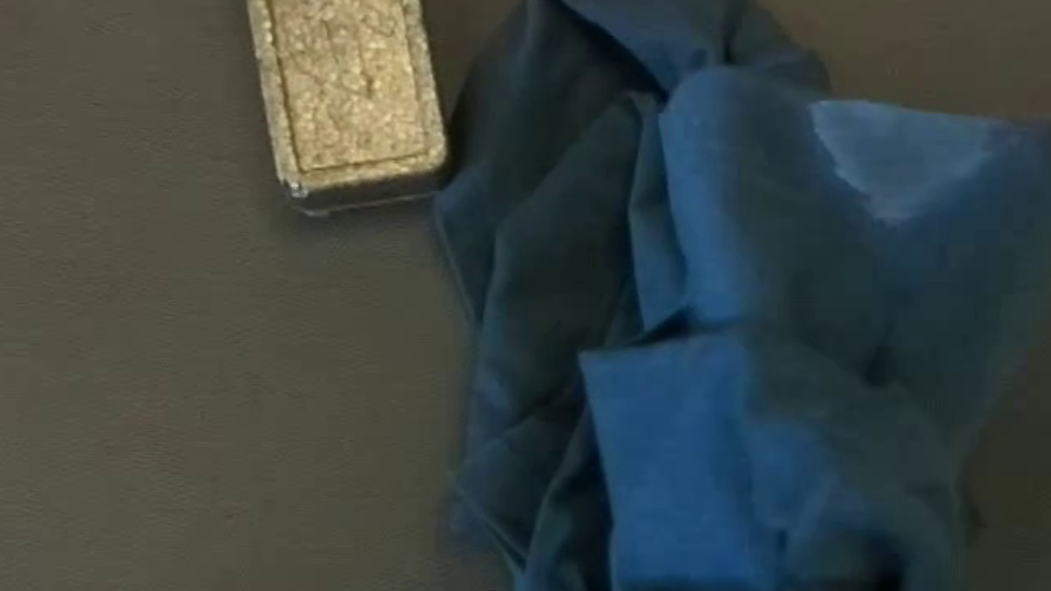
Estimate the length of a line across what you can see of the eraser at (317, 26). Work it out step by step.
Real size ≈ 4.9 cm
Edge pixels: (252, 38), (421, 8)
Size in pixels = √((421 - 252)² + (38 - 8)²) = 172 px
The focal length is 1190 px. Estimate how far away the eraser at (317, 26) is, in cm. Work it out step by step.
Distance = focal length · real size / size in pixels = 1190 · 4.9 / 172 = 33.9 cm
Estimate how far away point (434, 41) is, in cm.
37.5
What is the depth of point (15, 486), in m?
0.356
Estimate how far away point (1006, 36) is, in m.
0.404
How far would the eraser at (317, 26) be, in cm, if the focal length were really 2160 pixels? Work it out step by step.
Distance = focal length · real size / size in pixels = 2160 · 4.9 / 172 = 61.5 cm
